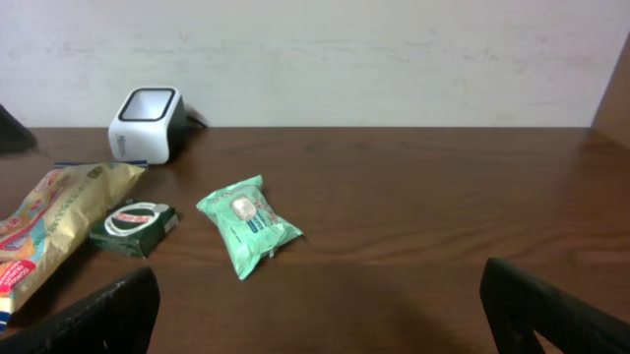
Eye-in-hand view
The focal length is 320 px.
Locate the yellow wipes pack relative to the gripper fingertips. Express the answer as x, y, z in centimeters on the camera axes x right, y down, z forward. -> (-25.8, -1.3, 24.7)
